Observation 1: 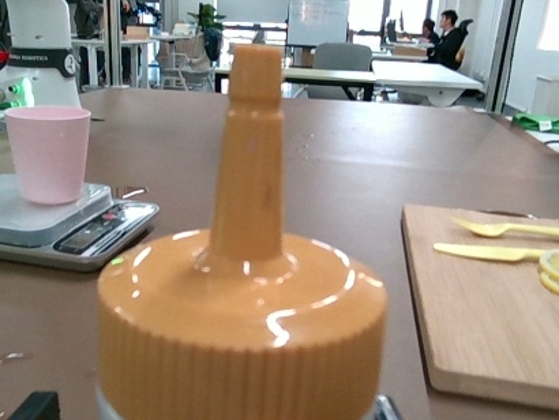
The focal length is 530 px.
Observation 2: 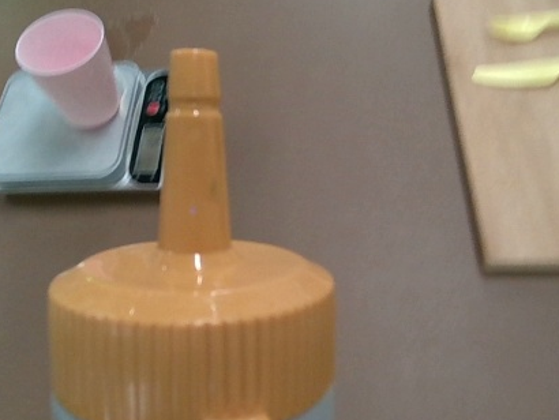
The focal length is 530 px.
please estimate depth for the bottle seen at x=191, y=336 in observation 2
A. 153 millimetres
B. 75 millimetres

B

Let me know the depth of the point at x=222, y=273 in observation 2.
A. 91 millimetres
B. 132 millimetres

A

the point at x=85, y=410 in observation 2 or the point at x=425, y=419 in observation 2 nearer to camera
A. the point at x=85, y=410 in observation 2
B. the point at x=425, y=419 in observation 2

A

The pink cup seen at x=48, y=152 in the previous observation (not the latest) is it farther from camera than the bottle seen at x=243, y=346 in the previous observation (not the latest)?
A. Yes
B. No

A

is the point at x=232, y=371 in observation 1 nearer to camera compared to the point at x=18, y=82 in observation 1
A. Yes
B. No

A

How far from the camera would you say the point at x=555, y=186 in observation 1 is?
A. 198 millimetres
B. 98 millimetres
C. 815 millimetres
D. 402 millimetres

C

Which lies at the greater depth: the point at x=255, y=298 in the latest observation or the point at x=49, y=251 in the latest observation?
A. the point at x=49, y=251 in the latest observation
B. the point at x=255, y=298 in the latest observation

A

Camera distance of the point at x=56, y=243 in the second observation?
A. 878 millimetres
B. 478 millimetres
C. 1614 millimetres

B

